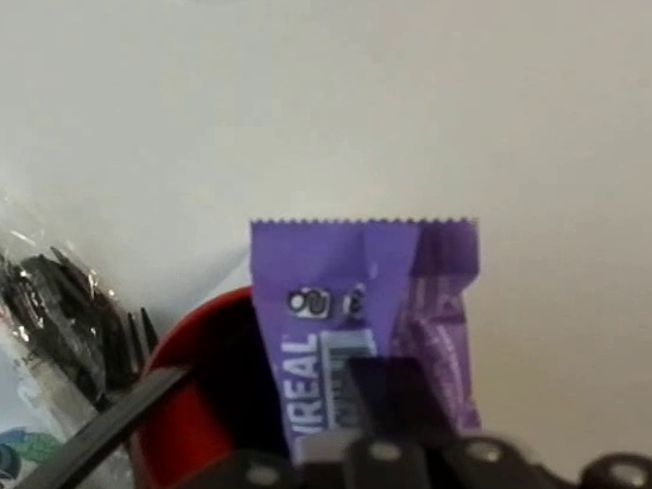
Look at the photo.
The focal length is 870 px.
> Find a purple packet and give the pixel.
(354, 313)
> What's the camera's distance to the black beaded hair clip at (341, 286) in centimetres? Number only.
can't see any black beaded hair clip
